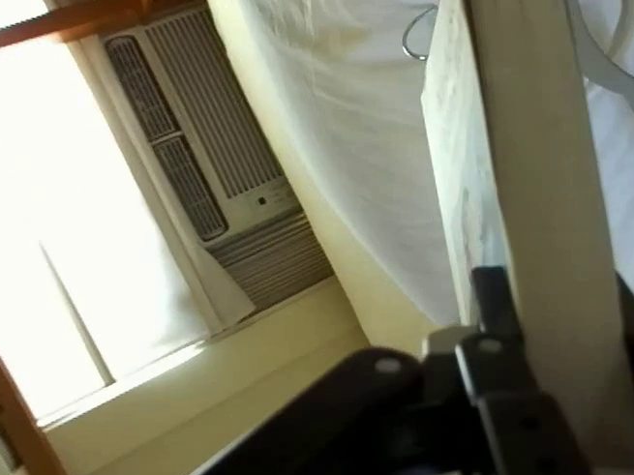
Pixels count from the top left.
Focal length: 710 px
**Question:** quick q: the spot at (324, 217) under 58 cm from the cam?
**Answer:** No

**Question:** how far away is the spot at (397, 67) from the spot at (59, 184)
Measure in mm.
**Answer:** Approximately 1137 mm

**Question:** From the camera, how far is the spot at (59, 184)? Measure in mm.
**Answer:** Approximately 1471 mm

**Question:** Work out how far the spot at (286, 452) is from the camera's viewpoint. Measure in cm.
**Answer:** Approximately 10.1 cm

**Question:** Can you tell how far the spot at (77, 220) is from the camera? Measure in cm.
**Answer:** Approximately 148.2 cm

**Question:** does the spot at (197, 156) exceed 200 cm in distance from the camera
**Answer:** No

